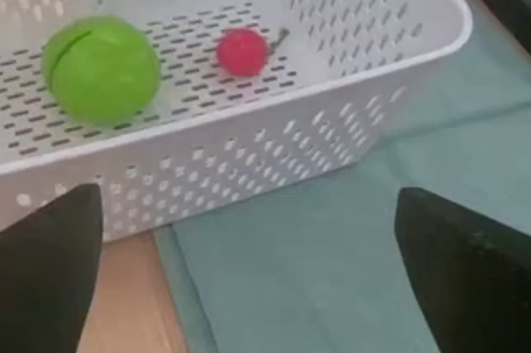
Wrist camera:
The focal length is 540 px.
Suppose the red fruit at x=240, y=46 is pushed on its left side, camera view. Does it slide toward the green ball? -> no
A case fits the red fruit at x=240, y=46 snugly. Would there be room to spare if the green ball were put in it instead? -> no
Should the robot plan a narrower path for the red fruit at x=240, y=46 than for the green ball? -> yes
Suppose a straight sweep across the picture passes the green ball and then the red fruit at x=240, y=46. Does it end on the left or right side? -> right
